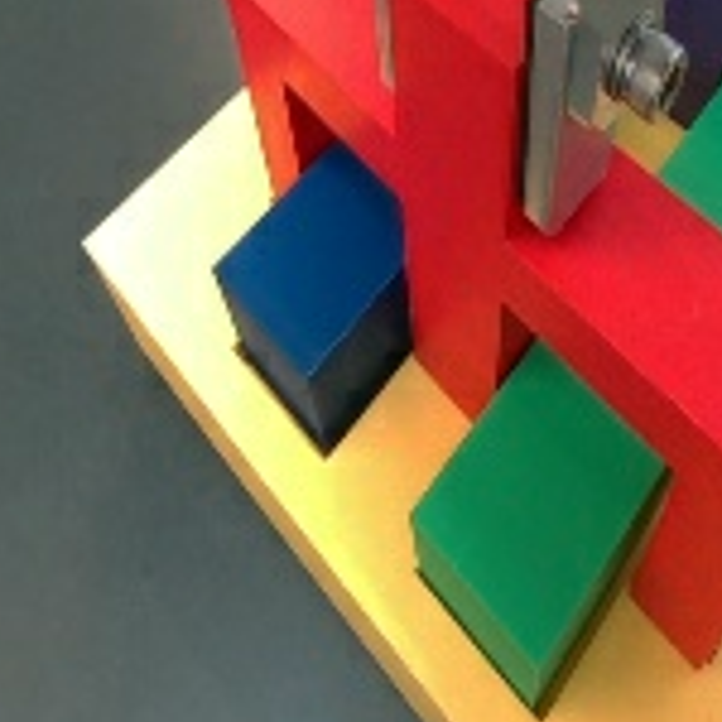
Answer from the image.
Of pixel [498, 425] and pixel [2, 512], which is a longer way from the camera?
pixel [2, 512]

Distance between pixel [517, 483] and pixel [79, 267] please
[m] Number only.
0.212

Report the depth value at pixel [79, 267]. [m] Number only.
0.310

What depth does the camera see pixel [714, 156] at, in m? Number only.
0.189

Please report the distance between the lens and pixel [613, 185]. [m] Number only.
0.145

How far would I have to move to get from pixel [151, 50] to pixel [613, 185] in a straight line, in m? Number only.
0.268

